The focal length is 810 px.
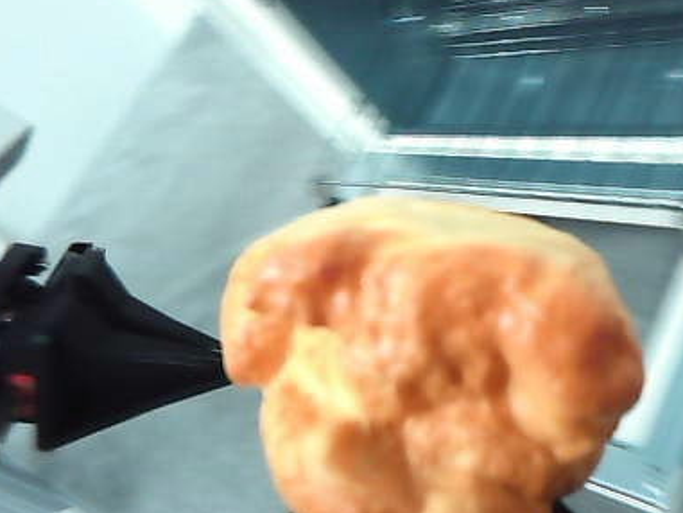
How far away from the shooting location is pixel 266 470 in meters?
0.50

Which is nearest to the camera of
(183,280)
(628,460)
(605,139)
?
(628,460)

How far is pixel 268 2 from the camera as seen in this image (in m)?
0.47

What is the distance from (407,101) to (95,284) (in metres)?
0.26

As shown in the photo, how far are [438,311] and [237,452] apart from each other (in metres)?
0.47

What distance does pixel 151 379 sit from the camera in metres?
0.37

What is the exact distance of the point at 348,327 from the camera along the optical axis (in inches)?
3.25

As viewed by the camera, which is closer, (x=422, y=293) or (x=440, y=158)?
(x=422, y=293)

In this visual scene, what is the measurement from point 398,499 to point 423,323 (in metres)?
0.02

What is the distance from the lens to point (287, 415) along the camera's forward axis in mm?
85

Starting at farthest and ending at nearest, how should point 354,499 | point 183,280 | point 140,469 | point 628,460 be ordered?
point 183,280 → point 140,469 → point 628,460 → point 354,499

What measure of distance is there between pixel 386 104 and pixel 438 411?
1.550 ft

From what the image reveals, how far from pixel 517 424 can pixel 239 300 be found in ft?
0.11

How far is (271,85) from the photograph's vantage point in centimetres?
78.7

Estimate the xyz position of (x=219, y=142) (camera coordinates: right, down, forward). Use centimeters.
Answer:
(-11.4, -10.8, 78.9)

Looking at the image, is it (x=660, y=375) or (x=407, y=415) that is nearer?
(x=407, y=415)

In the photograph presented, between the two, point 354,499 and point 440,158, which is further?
point 440,158

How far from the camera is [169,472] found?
0.56 m

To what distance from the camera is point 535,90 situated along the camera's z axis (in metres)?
0.51

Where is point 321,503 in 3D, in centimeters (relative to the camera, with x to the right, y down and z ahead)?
(-0.2, 2.5, 8.1)

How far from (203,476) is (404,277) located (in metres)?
0.48

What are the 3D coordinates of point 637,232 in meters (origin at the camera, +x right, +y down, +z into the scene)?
(0.159, -0.013, 0.424)

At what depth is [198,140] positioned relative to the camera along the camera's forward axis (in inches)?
32.22
